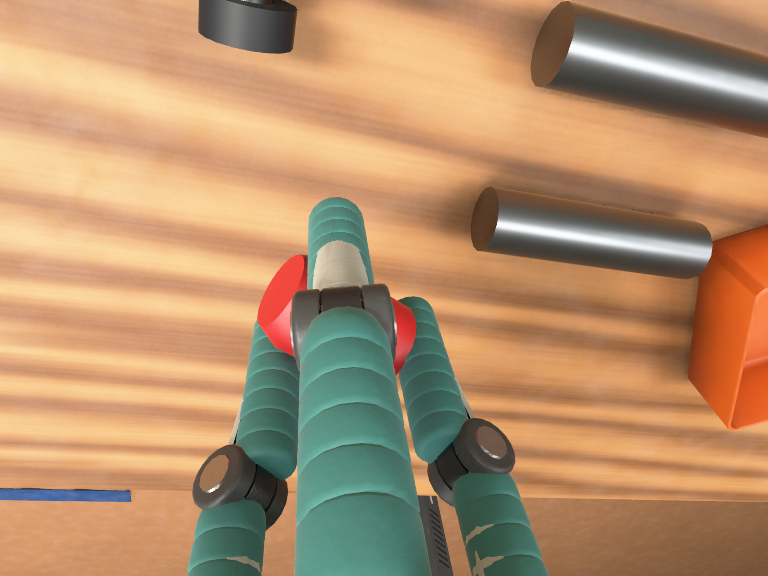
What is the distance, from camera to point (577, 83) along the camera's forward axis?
250 mm

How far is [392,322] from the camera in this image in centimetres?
7.9

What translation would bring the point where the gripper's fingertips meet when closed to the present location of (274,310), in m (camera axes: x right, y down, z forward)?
(-0.016, -0.002, -0.012)

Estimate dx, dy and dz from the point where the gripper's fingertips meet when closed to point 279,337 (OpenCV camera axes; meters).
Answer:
(-0.014, 0.004, -0.013)

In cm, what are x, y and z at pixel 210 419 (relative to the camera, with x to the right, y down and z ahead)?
(-14.6, 11.0, 42.3)

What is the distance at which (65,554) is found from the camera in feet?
6.796

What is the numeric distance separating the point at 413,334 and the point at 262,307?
39 millimetres

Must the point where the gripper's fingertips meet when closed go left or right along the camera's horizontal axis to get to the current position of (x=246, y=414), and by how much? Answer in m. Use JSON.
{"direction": "left", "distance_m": 0.021}

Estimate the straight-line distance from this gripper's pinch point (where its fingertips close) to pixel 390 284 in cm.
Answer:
22.9

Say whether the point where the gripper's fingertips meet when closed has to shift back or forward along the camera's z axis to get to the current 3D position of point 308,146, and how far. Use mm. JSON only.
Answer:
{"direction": "forward", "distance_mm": 160}

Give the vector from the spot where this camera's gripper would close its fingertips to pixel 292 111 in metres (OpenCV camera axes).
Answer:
(-0.040, -0.105, 0.147)

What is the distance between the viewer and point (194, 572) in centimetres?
9.2

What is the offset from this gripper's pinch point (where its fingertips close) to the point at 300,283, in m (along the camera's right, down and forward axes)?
(-0.009, -0.008, -0.016)

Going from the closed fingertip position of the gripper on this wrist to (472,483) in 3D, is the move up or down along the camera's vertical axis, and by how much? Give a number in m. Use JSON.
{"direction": "down", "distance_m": 0.033}

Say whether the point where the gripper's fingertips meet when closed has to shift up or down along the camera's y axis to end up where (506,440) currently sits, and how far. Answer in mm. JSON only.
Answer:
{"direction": "down", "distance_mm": 27}

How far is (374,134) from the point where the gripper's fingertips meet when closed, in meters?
0.188

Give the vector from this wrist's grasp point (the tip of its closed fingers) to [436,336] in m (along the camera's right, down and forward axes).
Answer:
(0.024, 0.005, 0.002)

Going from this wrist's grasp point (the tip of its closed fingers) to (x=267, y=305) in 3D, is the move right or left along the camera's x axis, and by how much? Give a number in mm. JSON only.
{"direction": "left", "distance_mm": 19}

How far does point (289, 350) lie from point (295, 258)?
0.023 m

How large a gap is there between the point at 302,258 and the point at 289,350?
0.074 feet
